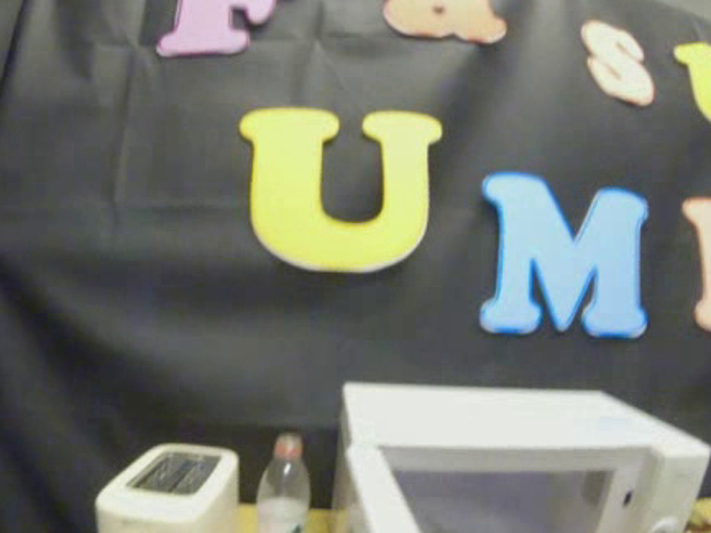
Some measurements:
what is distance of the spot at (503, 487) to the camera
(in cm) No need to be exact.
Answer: 67
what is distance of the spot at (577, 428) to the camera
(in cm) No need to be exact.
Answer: 59
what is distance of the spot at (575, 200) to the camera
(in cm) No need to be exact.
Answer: 99
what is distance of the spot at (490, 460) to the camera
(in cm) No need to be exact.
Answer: 51
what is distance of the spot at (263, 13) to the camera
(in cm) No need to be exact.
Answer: 98
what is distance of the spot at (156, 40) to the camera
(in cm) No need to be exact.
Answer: 92
